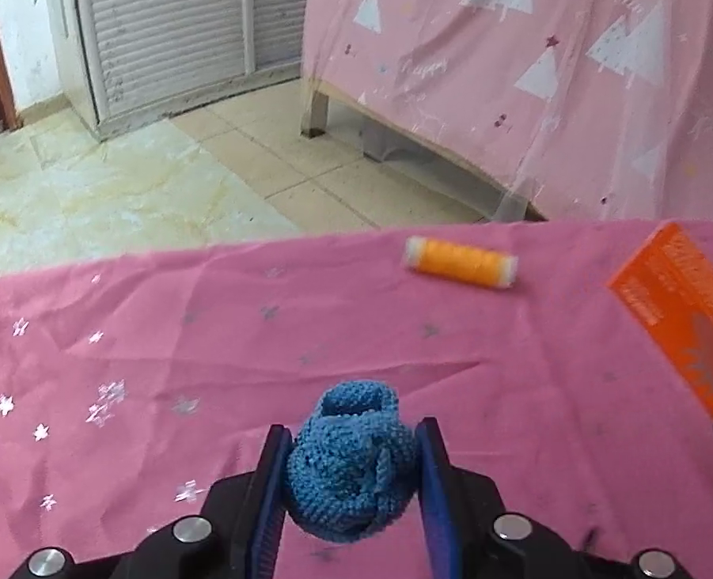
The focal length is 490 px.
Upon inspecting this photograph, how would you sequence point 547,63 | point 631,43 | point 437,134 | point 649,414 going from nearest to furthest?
1. point 649,414
2. point 631,43
3. point 547,63
4. point 437,134

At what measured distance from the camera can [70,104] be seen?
202.7 centimetres

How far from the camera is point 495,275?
0.821 feet

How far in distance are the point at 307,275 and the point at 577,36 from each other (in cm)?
113.0

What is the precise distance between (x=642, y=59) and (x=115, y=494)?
123.8 cm

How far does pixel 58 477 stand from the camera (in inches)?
6.31

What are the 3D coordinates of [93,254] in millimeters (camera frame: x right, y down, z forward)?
(-798, -116, 1326)

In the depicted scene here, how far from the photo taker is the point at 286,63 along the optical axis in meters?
2.21

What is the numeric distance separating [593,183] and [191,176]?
1291 millimetres

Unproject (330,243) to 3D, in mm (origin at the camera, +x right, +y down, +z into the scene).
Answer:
(-14, -26, 269)

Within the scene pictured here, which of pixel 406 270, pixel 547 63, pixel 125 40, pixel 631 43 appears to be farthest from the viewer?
pixel 125 40

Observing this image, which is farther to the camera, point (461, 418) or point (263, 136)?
point (263, 136)

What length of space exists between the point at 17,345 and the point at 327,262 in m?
0.17

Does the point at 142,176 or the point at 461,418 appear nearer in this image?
the point at 461,418

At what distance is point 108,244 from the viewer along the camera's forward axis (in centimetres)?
135.9

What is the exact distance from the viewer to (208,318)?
0.740ft

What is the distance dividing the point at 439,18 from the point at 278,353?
1307 millimetres

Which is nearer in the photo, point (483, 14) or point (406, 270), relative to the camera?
point (406, 270)

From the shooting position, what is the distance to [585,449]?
190 millimetres

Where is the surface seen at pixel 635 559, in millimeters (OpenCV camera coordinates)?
(49, 46, 64)

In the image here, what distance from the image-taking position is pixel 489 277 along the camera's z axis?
0.25 meters

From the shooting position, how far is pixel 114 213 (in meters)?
1.46

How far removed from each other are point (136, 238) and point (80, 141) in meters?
0.82
